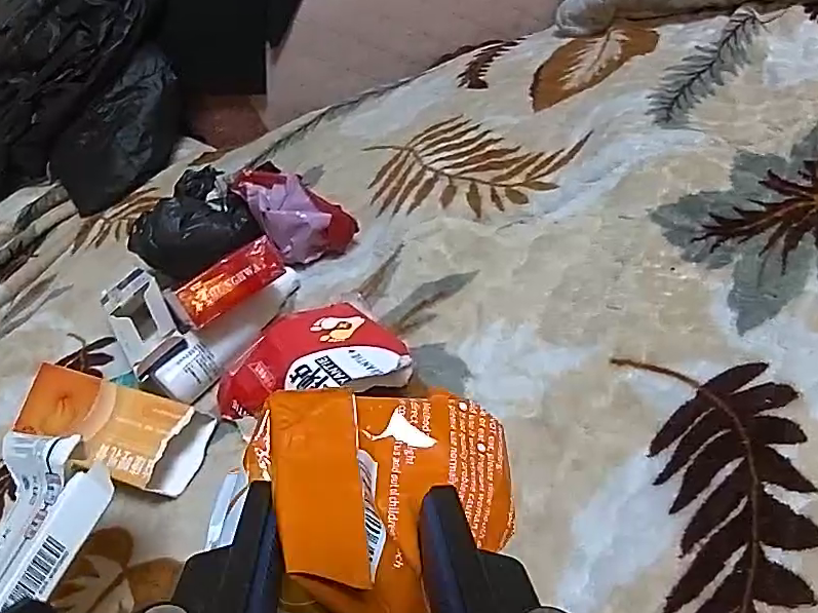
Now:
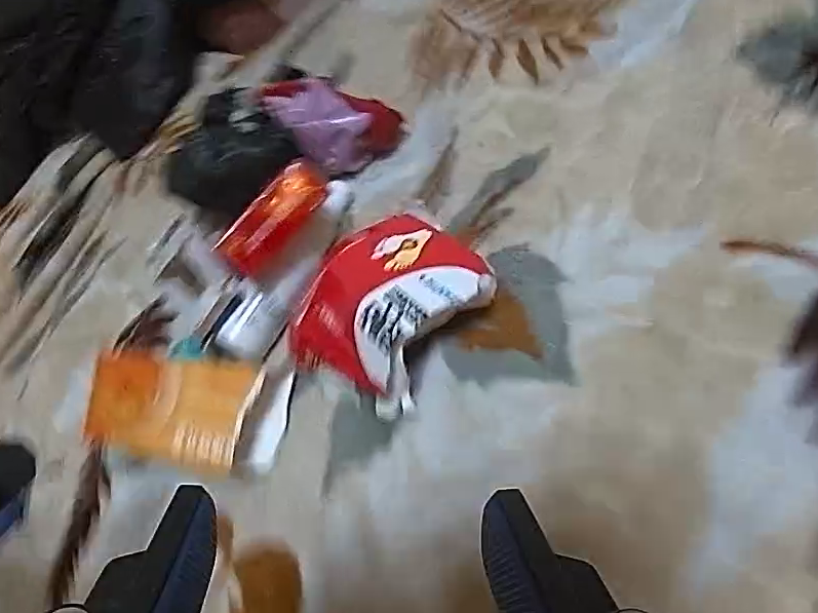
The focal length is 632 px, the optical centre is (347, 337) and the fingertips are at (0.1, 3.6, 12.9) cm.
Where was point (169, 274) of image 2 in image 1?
[122, 313]
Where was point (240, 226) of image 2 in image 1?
[198, 282]
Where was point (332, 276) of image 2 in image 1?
[269, 342]
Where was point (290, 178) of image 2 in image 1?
[254, 250]
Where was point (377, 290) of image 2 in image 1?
[309, 356]
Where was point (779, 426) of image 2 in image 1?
[640, 500]
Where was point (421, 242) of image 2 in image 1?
[354, 326]
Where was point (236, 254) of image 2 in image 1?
[191, 304]
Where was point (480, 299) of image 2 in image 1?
[398, 377]
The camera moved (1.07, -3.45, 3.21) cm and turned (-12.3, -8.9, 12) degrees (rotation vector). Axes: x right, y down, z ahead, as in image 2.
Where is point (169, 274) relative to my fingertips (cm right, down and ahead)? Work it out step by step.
In image 1: (122, 313)
Lens distortion: small
With the camera's turn undone = (122, 313) rotated by (12.3, 8.9, -12) degrees = (209, 216)
Shift in y = 216 - 274 = -58 px
Pixels from centre = 216 - 337 = -121 px
Depth = (focal length × move down - pixels from centre × move ahead) / shift = (632 × (-3.45) - (-121) × 3.21) / (-58) = (-2180.4 - (-388.41)) / (-58) = -1791.99 / (-58) = 30.9 cm
Right of the camera ≈ -9.0 cm
Down from the camera ≈ -3.2 cm
Offset = (right, down, depth) - fingertips = (-9.0, -3.2, 30.9) - (0.1, 3.6, 12.9) = (-9.1, -6.8, 18.0) cm
Between the fingers? no
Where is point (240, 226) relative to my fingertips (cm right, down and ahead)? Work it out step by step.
In image 1: (198, 282)
Lens distortion: small
With the camera's turn undone = (198, 282) rotated by (12.3, 8.9, -12) degrees = (272, 168)
Shift in y = 168 - 226 = -58 px
Pixels from centre = 168 - 337 = -169 px
Depth = (focal length × move down - pixels from centre × move ahead) / shift = (632 × (-3.45) - (-169) × 3.21) / (-58) = (-2180.4 - (-542.49)) / (-58) = -1637.91 / (-58) = 28.2 cm
Right of the camera ≈ -4.9 cm
Down from the camera ≈ -5.1 cm
Offset = (right, down, depth) - fingertips = (-4.9, -5.1, 28.2) - (0.1, 3.6, 12.9) = (-5.0, -8.7, 15.3) cm
Between the fingers? no
